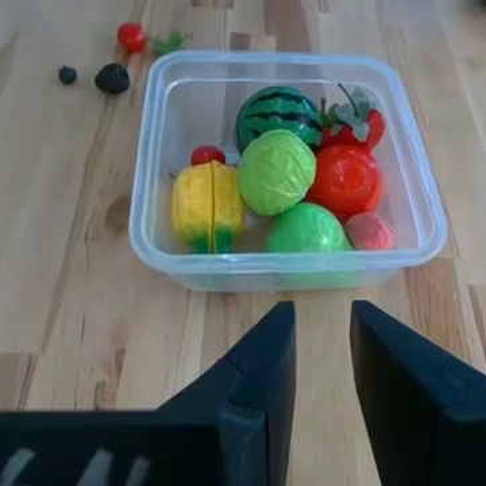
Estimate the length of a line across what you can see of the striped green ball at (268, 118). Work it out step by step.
Physical size ~ 5.8 cm
Opposite edges: (236, 120), (319, 117)
Size in the image = sqrt((319 - 236)**2 + (120 - 117)**2) = 83 px
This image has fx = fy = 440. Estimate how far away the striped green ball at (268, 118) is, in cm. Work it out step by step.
Depth = focal length * physical size / size in the image = 440 * 5.8 / 83 = 30.7 cm
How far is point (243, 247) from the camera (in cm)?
28.5
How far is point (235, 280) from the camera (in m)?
0.27
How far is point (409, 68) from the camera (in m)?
0.44
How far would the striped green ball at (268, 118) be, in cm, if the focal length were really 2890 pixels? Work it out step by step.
Depth = focal length * physical size / size in the image = 2890 * 5.8 / 83 = 202.0 cm
